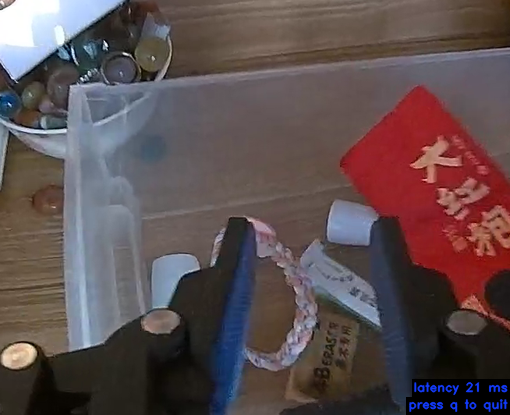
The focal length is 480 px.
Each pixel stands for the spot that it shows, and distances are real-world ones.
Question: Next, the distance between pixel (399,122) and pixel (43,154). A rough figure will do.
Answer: 198 mm

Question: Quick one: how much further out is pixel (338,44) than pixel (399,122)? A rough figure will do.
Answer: 139 mm

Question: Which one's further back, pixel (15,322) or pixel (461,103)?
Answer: pixel (461,103)

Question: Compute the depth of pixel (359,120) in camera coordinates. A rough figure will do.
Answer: 233 mm

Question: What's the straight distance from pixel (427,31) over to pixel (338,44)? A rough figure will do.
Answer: 79 mm

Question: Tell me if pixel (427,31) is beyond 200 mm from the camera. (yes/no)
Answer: yes

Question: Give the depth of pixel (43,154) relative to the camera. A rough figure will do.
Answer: 262 mm

